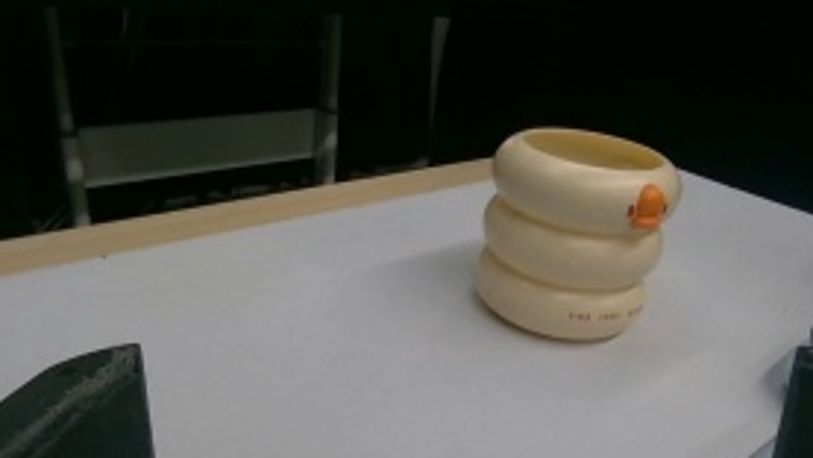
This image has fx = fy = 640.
(1) Determine the physical width of the duck-shaped cup at (588,186). Give it in inches. Round it. Just the number.
Solution: 4
